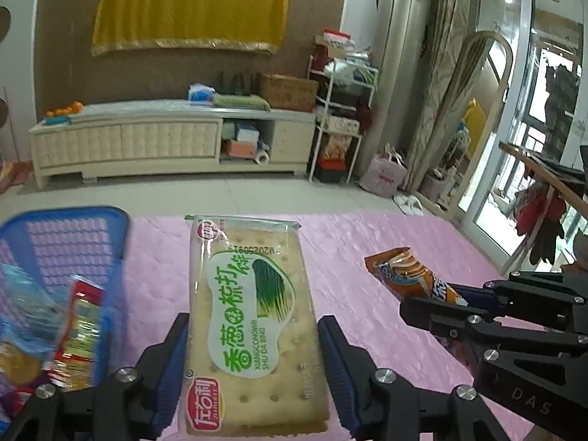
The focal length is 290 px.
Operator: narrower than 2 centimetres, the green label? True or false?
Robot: false
